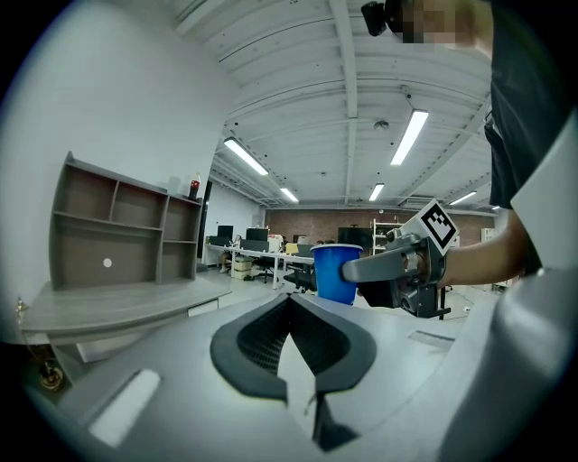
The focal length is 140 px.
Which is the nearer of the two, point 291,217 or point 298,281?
point 298,281

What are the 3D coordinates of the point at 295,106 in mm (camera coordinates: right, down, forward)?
(106, -1718, 1559)

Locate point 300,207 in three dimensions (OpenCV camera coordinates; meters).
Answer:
(0.448, -0.778, 5.050)

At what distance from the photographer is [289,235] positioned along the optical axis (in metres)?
5.08

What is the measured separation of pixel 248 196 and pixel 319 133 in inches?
130.77

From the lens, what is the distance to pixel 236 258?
3.21 m

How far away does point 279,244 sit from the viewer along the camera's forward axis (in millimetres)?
2948

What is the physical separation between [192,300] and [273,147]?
2821 millimetres

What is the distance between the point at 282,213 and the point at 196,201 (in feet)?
14.52

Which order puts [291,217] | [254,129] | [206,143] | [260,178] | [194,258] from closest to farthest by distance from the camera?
[194,258]
[206,143]
[254,129]
[260,178]
[291,217]

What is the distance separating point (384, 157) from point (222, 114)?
292.0cm

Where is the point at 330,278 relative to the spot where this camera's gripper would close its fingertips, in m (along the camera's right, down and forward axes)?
(0.047, 0.012, 0.057)

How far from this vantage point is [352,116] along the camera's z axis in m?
1.37

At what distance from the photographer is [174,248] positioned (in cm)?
81.4

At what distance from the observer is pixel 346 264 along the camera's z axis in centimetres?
15.3

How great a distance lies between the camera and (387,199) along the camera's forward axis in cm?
419.6

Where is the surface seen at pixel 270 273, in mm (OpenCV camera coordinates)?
(-471, 1221, 3485)

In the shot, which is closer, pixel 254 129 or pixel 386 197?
pixel 254 129

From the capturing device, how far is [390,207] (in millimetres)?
4264

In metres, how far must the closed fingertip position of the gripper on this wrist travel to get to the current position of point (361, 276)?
0.08

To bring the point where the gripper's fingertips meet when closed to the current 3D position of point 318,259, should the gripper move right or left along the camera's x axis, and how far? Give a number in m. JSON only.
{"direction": "right", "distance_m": 0.032}

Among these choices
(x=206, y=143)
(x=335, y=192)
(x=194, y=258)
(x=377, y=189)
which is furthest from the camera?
(x=335, y=192)

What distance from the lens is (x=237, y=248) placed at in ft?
10.33

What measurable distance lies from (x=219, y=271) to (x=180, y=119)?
368.6 centimetres

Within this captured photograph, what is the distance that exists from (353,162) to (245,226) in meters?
4.10

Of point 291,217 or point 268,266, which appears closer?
point 268,266

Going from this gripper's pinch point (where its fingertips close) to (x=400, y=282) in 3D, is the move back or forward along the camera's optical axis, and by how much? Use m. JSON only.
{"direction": "forward", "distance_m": 0.049}
